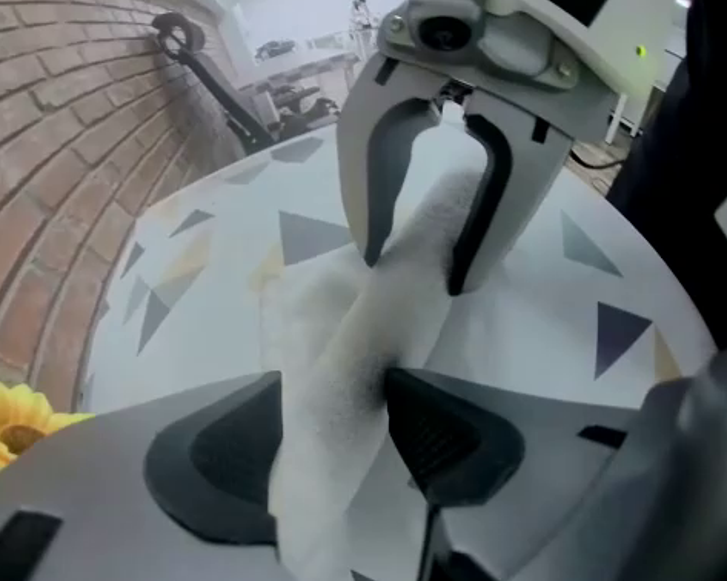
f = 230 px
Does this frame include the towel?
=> Yes.
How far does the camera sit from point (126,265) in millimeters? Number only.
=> 236
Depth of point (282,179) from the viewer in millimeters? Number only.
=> 264
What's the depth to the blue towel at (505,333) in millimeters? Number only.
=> Blue towel not found.
